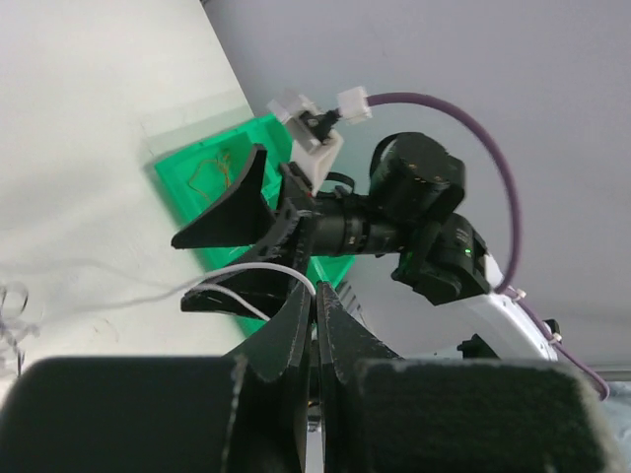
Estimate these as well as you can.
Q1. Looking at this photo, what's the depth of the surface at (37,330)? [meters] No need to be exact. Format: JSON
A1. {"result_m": 0.43}

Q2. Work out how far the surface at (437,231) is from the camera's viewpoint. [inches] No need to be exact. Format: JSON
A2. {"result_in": 13}

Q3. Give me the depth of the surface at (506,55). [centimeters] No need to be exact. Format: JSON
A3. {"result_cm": 63}

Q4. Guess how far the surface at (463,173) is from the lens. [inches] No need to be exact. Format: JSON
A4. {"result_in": 12}

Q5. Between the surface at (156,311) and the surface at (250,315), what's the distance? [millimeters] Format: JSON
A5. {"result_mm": 304}

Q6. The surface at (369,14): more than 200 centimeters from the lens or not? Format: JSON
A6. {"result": false}

